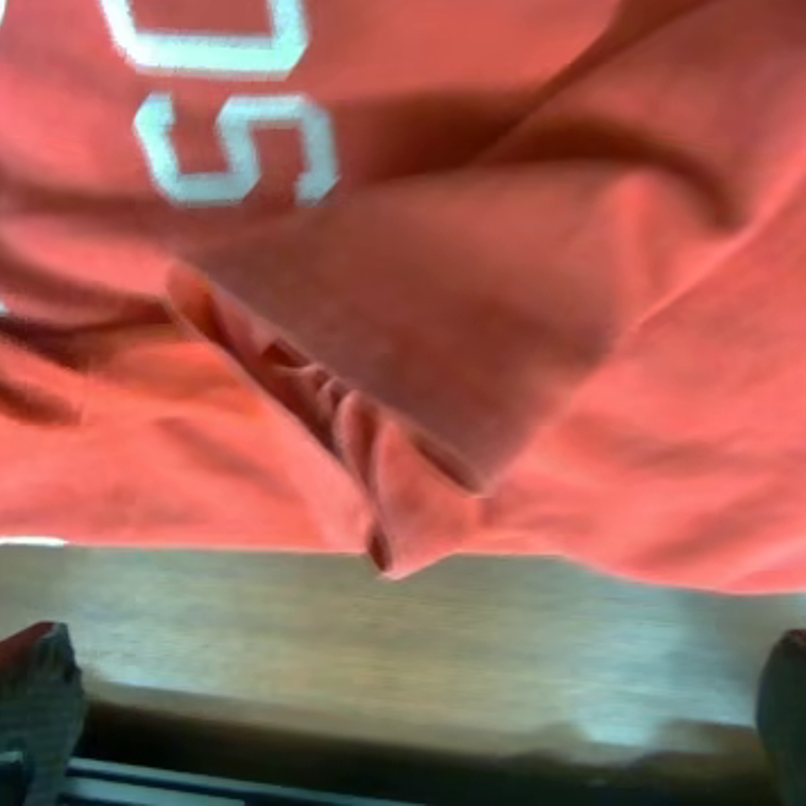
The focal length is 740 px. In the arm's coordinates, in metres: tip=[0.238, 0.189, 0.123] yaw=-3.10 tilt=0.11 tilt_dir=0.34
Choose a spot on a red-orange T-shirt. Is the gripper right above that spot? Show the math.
Red-orange T-shirt: at (404, 277)
Spot straight below the gripper: (456, 407)
Gap right in the picture ≈ -0.014 m
Gap up in the picture ≈ 0.025 m
Picture right, in the arm's axes = (cos(yaw), sin(yaw)) = (cos(-3.10), sin(-3.10)) = (-0.999, -0.042)
Picture up, in the arm's axes = (-sin(yaw), cos(yaw)) = (0.042, -0.999)
Move = gap right · picture right + gap up · picture up = -0.014 · (-0.999, -0.042) + 0.025 · (0.042, -0.999) = (0.015, -0.024) m
New position = tip + move = (0.238, 0.189) + (0.015, -0.024) = (0.253, 0.165) m
Length of the move = √(0.015² + (-0.024)²) = 0.028 m
Lined up (within 0.02 m)? 0.028 ≥ 0.02, so no
